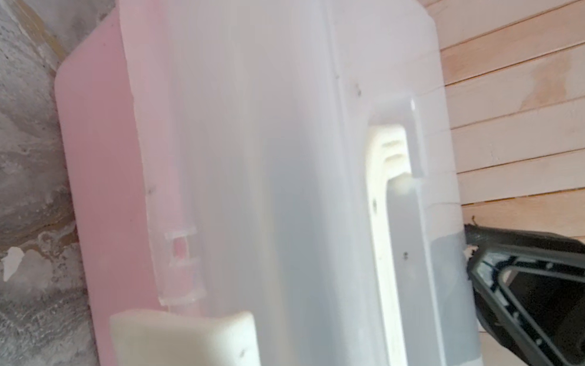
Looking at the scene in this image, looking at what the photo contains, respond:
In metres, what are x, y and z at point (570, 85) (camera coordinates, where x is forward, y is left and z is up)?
(0.647, -0.387, 0.126)

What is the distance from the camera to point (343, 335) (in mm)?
103

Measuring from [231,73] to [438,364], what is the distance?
0.427 ft

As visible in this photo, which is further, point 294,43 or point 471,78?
point 471,78

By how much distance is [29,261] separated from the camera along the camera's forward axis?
0.146 meters

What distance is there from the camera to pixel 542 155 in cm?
66.5

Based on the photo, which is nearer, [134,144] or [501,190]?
[134,144]

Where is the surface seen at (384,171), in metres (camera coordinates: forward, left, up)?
(0.137, -0.029, 0.003)

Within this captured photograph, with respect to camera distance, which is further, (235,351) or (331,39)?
(331,39)

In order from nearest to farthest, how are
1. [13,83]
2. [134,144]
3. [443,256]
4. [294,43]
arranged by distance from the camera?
[294,43]
[134,144]
[13,83]
[443,256]

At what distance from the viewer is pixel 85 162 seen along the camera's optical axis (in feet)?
0.498

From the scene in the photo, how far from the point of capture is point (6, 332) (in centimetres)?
13.4

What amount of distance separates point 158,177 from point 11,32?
4.09 inches

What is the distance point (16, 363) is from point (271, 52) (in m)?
0.143

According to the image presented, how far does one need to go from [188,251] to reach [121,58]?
64 mm

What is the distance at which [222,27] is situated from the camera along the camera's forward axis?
0.373ft

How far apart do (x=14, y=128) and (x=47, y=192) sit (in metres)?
0.027

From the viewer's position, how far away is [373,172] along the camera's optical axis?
124 mm

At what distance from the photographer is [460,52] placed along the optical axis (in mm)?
711

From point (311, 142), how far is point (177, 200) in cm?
4.4

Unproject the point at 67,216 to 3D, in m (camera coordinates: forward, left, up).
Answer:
(0.163, 0.100, -0.014)

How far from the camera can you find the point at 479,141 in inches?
27.66

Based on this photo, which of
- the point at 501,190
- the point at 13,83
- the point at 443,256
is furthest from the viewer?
the point at 501,190
